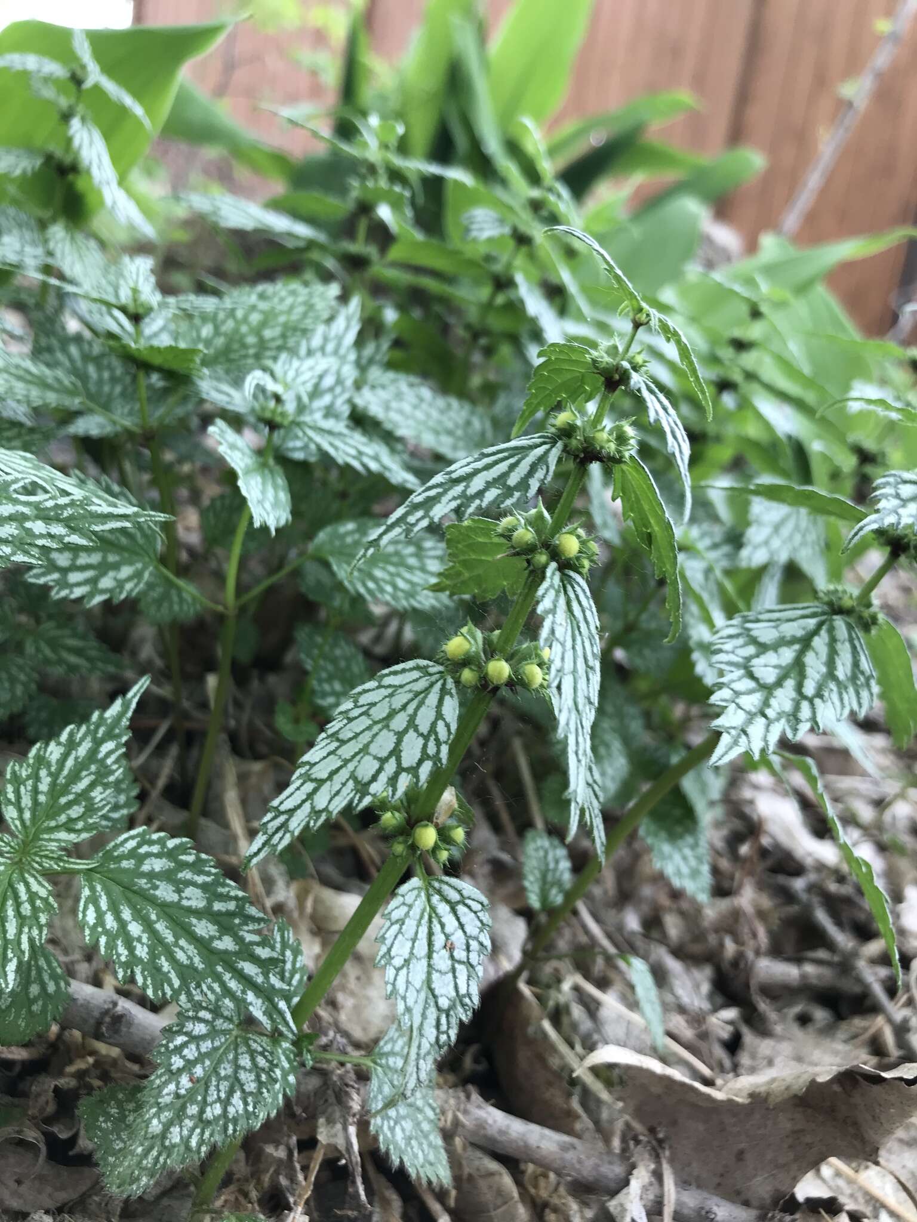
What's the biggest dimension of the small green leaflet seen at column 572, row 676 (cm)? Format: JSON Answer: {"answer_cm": 5}
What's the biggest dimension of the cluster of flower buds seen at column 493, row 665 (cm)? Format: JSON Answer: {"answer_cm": 2}
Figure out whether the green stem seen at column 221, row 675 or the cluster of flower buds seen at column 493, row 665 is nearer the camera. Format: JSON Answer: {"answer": "cluster of flower buds"}
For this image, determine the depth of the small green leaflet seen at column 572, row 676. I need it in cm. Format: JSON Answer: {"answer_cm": 18}
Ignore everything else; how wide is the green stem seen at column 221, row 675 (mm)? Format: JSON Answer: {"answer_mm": 4}
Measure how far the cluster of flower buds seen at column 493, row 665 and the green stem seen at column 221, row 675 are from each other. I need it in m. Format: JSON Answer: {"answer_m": 0.10}
